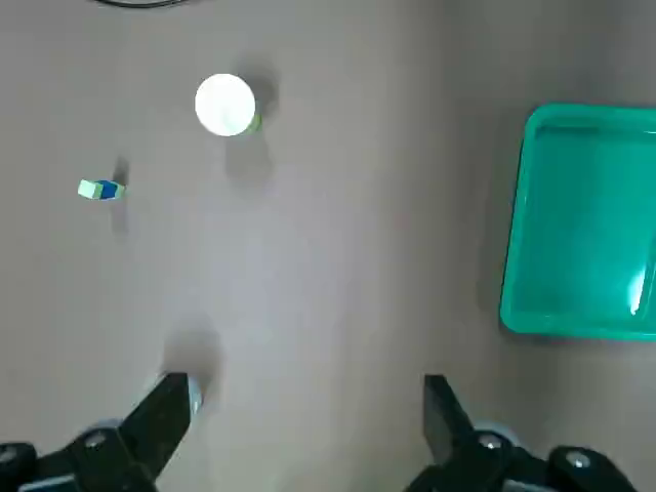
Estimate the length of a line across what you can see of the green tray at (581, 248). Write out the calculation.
Physical size ~ 33.2 cm
Edge pixels: (577, 335), (588, 106)
Size in the image = sqrt((588 - 577)**2 + (335 - 106)**2) = 229 px
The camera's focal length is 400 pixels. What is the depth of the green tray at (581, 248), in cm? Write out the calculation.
Distance from the camera = focal length * physical size / size in the image = 400 * 33.2 / 229 = 58.0 cm
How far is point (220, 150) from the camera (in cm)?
59.2
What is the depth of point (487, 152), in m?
0.582
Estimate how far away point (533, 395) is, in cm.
63.8
